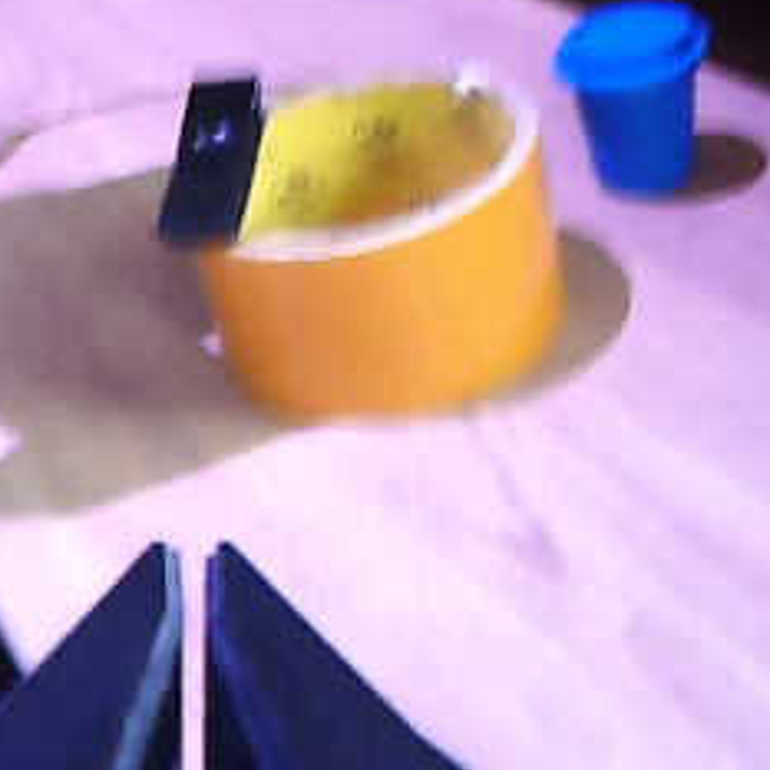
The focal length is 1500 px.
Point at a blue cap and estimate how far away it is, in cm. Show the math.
Position in the image: (632, 41)
Edge pixels: (557, 58), (706, 29)
Apparent size = √((706 - 557)² + (58 - 29)²) = 152 px
Actual size ≈ 3.6 cm
Distance from the camera = focal length · actual size / apparent size = 1500 · 3.6 / 152 = 35.5 cm
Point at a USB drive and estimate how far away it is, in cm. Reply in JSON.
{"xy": [216, 160], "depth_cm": 34.9}
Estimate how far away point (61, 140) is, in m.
0.53
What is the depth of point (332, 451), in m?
0.34
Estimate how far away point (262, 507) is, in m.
0.33
